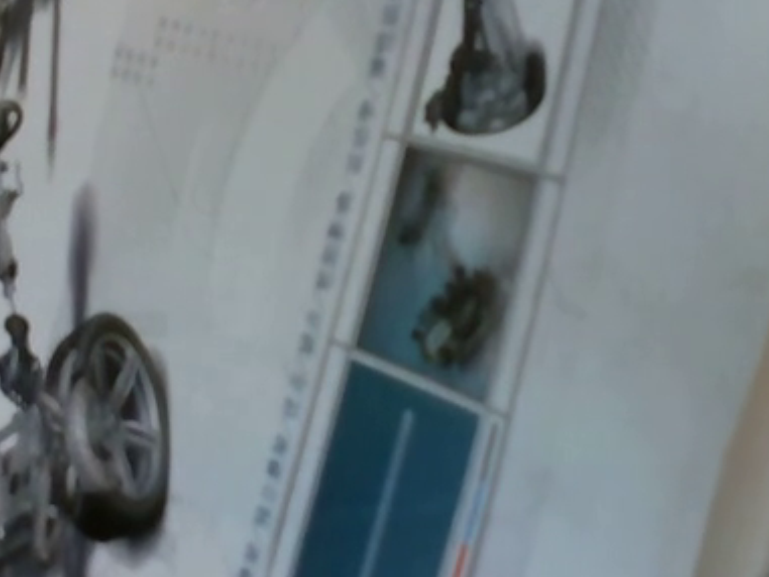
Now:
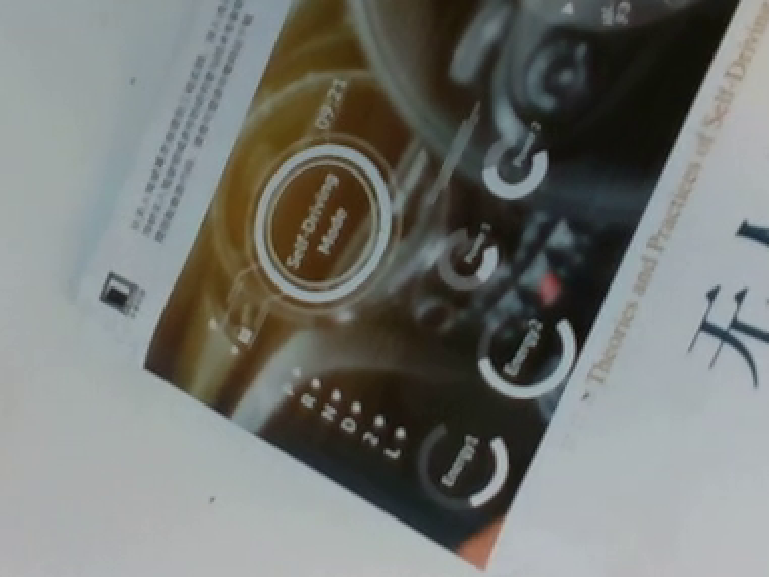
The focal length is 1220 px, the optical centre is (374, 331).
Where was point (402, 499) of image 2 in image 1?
out of view
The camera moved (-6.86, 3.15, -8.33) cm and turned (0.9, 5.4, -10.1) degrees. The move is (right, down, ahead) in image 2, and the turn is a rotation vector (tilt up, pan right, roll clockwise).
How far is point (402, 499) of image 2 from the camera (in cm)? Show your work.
Same point in image 1: out of view, so can't triangulate
Depth by eye ≈ 26.9 cm
